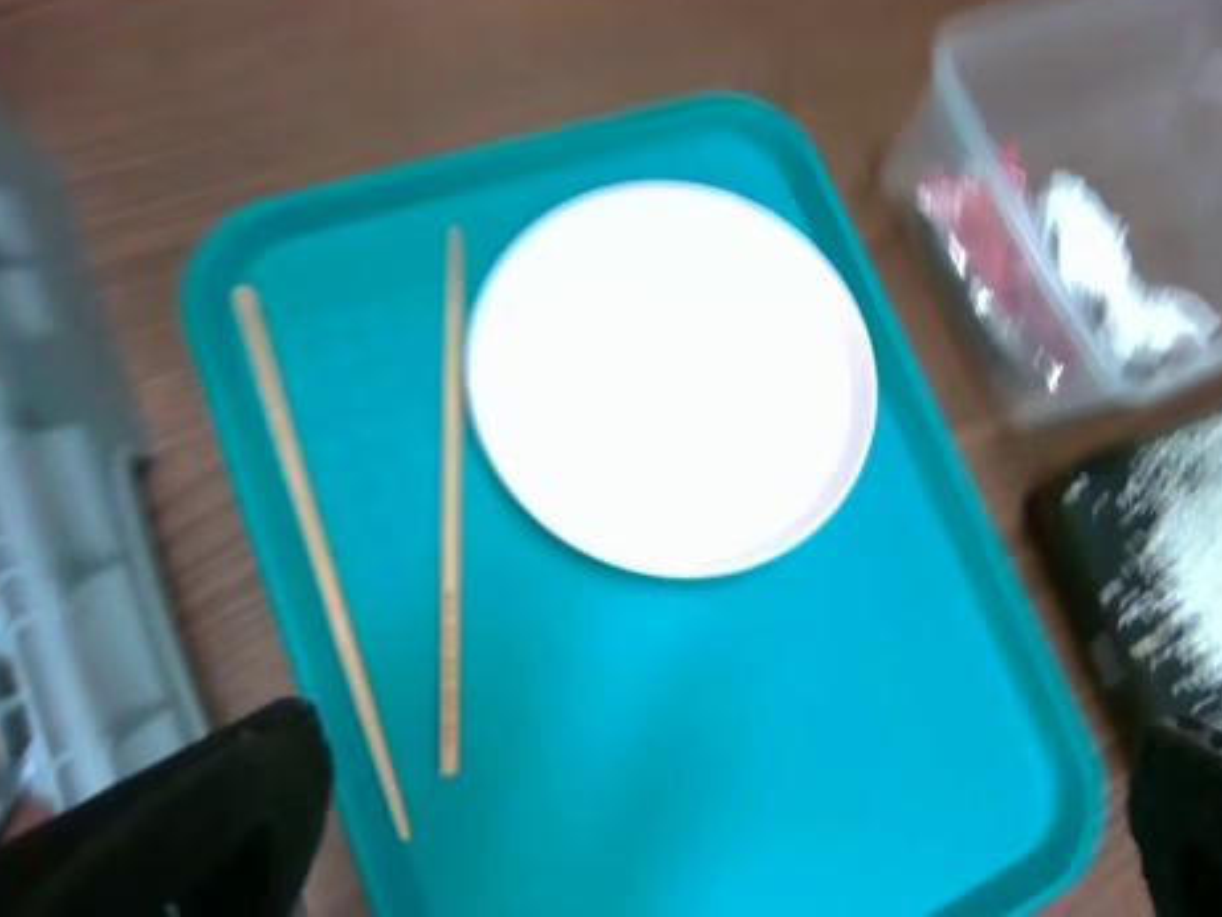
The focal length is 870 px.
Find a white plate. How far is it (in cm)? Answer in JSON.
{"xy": [674, 382], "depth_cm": 40.4}
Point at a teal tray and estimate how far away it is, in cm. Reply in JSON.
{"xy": [775, 740], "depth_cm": 37.8}
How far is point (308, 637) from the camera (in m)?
0.340
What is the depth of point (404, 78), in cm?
41.9
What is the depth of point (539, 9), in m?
0.445
